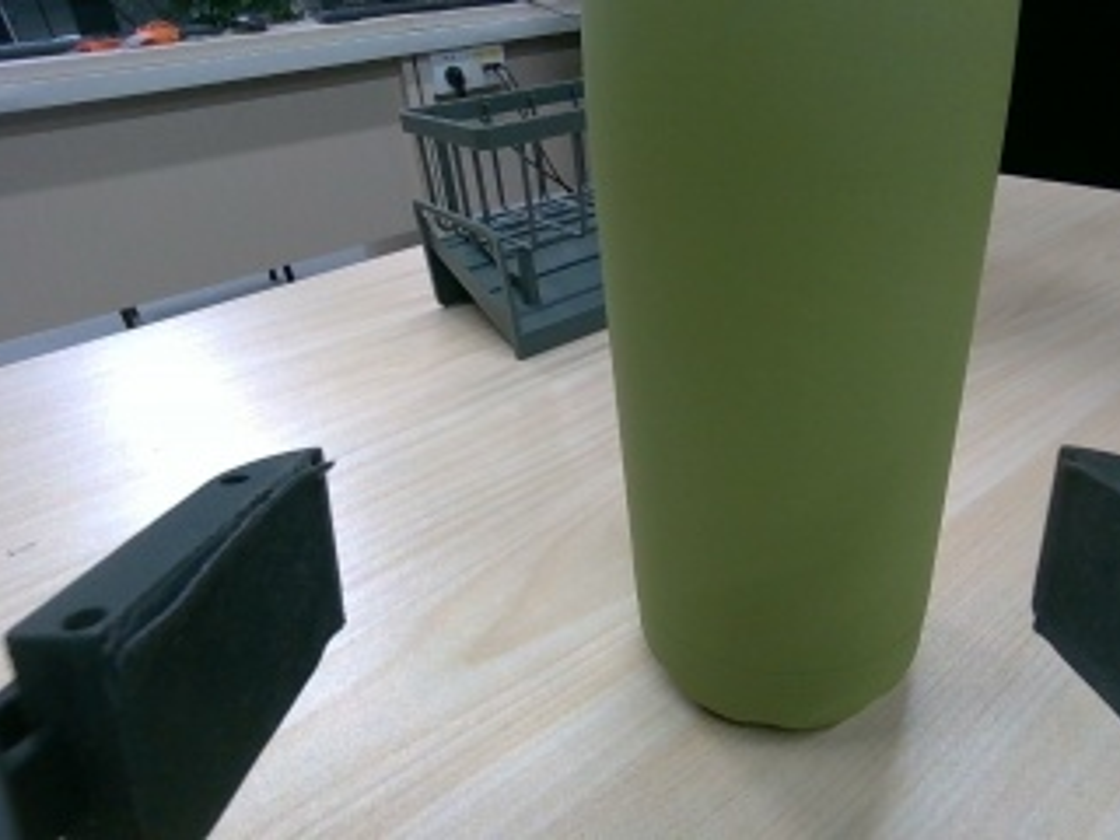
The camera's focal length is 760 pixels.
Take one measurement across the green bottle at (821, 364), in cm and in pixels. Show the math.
Physical size: about 6.2 cm
Endpoints: (617, 364), (964, 364)
Size in pixels = 964 - 617 = 347 px
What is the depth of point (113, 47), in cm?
135.8
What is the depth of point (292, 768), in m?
0.177
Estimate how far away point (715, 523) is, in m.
0.146
